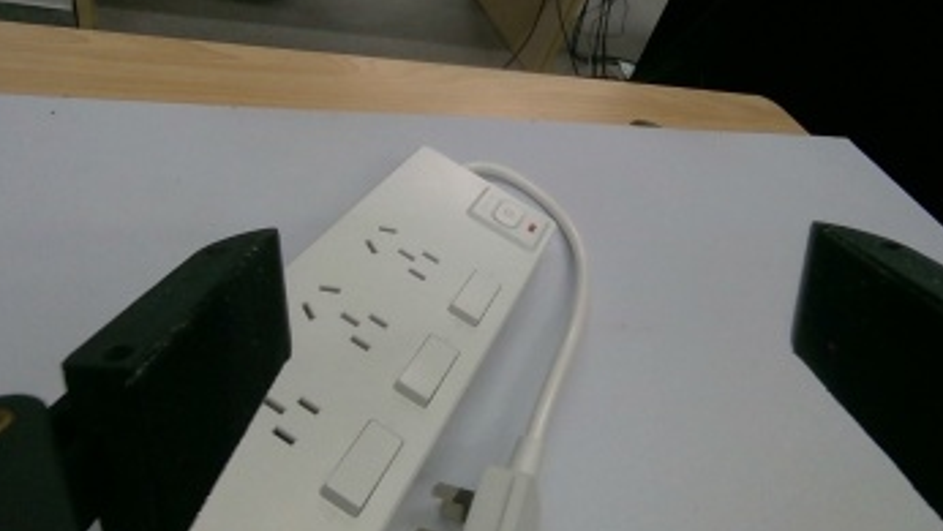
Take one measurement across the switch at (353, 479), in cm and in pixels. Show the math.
Real size ≈ 2.8 cm
Endpoints: (336, 506), (386, 431)
Size in the image = √((386 - 336)² + (506 - 431)²) = 90 px
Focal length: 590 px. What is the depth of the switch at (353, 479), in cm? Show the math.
Depth = focal length × real size / size in the image = 590 × 2.8 / 90 = 18.4 cm
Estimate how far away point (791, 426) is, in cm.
30.3
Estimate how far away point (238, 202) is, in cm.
28.0
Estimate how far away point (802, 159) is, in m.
0.541
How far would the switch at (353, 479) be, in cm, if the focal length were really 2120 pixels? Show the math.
Depth = focal length × real size / size in the image = 2120 × 2.8 / 90 = 66.0 cm
